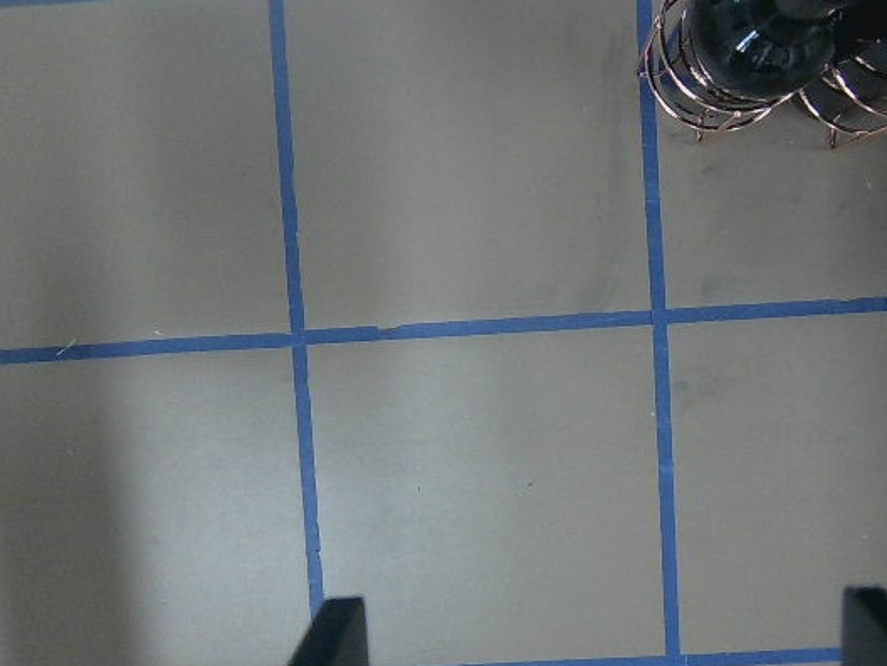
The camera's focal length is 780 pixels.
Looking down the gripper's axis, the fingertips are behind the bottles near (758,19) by 19.3 centimetres.
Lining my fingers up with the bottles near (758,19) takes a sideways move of 8.2 centimetres right.
